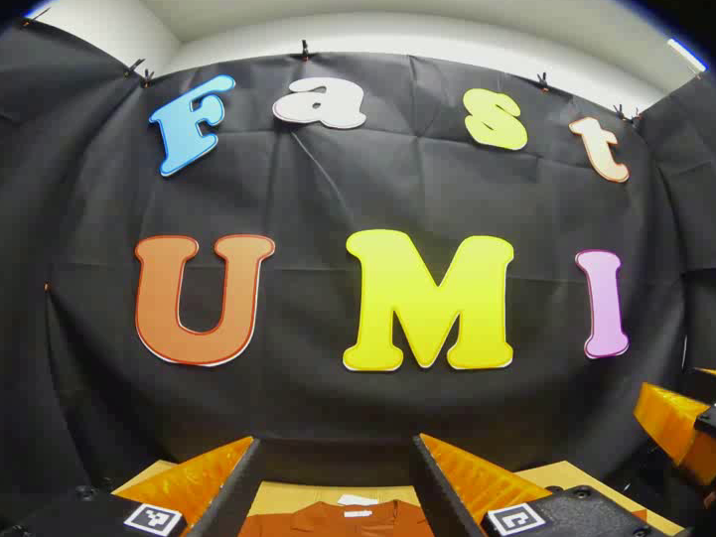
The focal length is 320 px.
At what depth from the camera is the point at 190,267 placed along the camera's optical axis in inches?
22.83

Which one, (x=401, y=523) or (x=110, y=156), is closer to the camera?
(x=401, y=523)

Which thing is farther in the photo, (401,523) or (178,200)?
(178,200)

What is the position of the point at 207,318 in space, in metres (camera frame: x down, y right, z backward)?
(0.103, -0.292, -0.558)

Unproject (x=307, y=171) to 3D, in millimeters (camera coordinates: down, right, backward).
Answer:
(-237, -104, -641)

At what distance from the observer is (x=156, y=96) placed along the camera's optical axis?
2.228 ft

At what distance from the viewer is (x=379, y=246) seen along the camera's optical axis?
0.593 meters

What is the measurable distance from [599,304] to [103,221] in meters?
1.180

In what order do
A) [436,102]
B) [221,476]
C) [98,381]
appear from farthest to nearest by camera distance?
[436,102]
[98,381]
[221,476]

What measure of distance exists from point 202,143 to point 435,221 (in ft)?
1.888

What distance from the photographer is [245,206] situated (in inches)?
24.39

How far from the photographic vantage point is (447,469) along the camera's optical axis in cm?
10.0

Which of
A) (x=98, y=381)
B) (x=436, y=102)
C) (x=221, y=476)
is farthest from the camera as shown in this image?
(x=436, y=102)

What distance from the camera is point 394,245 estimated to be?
593mm

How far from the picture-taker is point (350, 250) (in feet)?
1.940

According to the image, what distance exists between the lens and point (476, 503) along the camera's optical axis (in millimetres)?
70

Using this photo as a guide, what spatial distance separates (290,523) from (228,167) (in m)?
0.825

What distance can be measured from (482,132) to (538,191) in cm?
21.4

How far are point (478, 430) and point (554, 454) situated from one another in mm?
284

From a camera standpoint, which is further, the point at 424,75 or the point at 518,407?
the point at 424,75

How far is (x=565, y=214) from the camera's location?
64.3 centimetres

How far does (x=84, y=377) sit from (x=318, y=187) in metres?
0.736

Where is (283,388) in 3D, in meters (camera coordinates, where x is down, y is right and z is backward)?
(0.249, -0.137, -0.534)
